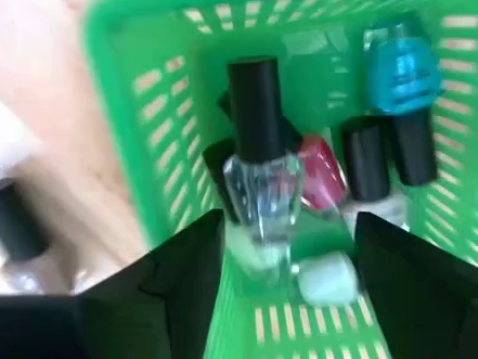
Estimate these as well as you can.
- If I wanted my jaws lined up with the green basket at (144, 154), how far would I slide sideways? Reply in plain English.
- Looks like 3.7 centimeters left.
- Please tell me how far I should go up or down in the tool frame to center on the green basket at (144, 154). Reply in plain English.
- Around 3.0 centimeters up, I think.
